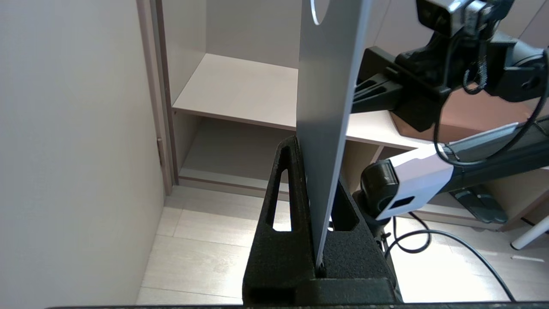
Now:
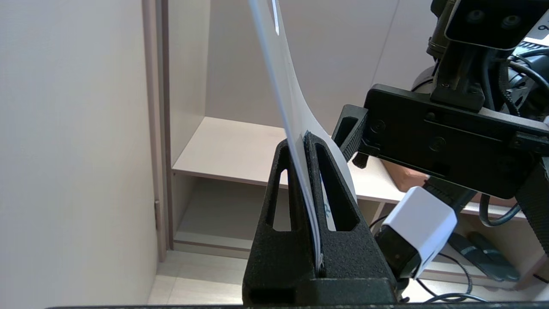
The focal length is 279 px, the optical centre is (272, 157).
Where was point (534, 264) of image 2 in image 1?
[524, 208]
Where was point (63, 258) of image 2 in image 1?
[70, 187]
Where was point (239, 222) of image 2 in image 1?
[241, 160]
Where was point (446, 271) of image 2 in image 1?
[438, 213]
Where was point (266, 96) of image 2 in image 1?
[269, 31]
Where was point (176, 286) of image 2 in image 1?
[183, 217]
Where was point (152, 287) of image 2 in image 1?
[160, 218]
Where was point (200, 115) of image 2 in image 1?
[200, 51]
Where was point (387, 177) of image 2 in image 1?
[389, 120]
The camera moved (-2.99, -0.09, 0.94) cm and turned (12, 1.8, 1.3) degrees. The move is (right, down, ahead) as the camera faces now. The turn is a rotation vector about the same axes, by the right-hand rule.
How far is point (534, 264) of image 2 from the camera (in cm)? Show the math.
Match in image 1: (524, 208)
Lens distortion: small
Corrected for the turn = (524, 208) rotated by (-12, -1.8, -1.3) degrees = (525, 263)
Disparity in x = 525 - 534 = -9 px, too small to triangulate
Depth by eye ≈ 116.2 cm
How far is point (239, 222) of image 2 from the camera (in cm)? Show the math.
Match in image 1: (241, 160)
Lens distortion: small
Corrected for the turn = (241, 160) rotated by (-12, -1.8, -1.3) degrees = (232, 220)
Disparity in x = 232 - 239 = -7 px, too small to triangulate
Depth by eye ≈ 122.6 cm
